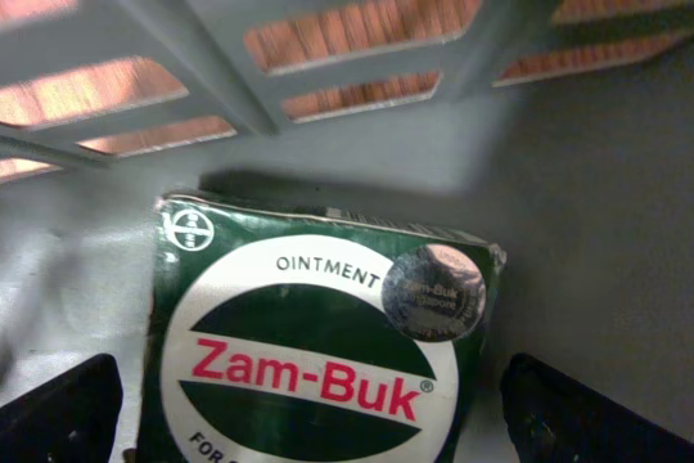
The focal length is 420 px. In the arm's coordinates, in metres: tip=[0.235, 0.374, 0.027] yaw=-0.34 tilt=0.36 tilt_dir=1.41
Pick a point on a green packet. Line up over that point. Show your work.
Green packet: at (323, 302)
Going straight down, the gripper lands at: (302, 380)
Gap right in the picture ≈ 0.005 m
Gap up in the picture ≈ 0.020 m
Picture right, in the arm's axes = (cos(yaw), sin(yaw)) = (cos(-0.34), sin(-0.34)) = (0.943, -0.333)
Picture up, in the arm's axes = (-sin(yaw), cos(yaw)) = (0.333, 0.943)
Move = gap right · picture right + gap up · picture up = 0.005 · (0.943, -0.333) + 0.020 · (0.333, 0.943) = (0.011, 0.017) m
Goal = tip + move = (0.235, 0.374) + (0.011, 0.017) = (0.246, 0.391) m
Distance to move = √(0.011² + 0.017²) = 0.02025 m
Lined up before the move (within 0.02 m)? 0.02025 ≥ 0.02, so no
